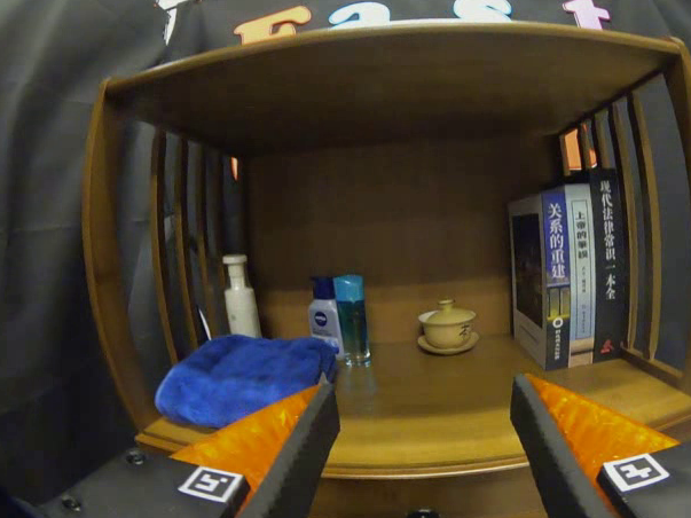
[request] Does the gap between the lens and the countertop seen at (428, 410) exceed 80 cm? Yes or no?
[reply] no
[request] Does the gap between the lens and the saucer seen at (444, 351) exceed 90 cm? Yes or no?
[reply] no
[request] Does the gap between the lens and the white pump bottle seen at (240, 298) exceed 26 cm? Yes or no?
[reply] yes
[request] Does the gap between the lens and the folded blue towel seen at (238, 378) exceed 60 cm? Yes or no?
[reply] no
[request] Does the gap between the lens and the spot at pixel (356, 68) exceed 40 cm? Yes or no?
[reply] no
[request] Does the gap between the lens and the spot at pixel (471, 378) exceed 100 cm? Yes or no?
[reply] no
